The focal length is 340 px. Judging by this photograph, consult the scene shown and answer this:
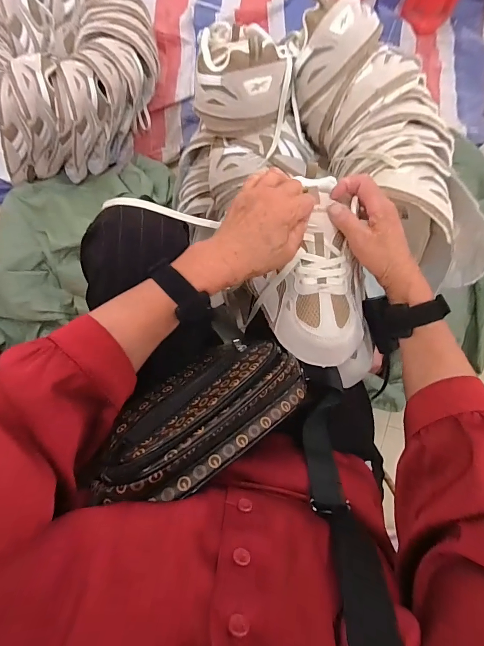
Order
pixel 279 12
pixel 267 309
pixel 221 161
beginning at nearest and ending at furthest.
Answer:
pixel 267 309 → pixel 221 161 → pixel 279 12

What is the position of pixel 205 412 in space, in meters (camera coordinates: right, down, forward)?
(-0.031, 0.076, 0.288)

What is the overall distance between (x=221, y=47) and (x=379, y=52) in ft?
0.712

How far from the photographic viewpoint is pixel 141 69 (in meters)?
0.733

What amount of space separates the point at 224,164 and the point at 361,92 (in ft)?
0.707

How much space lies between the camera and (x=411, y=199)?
416 mm

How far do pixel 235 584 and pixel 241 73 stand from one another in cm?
54.8

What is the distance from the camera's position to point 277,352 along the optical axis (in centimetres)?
37.3

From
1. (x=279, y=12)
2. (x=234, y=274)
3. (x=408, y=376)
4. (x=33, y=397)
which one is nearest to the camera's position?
(x=33, y=397)

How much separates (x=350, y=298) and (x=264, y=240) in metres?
0.138

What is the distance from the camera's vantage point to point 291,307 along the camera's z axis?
0.389 meters

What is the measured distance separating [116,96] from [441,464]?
0.843 m

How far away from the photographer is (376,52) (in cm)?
45.9

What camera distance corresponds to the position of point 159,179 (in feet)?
2.711

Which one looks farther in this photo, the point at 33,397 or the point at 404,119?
the point at 404,119

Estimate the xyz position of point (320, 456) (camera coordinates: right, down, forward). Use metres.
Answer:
(0.083, 0.140, 0.356)

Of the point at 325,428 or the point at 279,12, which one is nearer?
the point at 325,428

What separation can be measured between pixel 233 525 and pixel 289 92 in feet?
1.819

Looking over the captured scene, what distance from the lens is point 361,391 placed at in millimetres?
431

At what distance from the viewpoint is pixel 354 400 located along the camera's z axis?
1.366ft

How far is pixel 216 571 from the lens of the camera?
0.733 feet

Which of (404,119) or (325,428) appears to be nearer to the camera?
(325,428)

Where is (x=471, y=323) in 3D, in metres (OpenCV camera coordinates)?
(0.512, 0.000, 0.758)
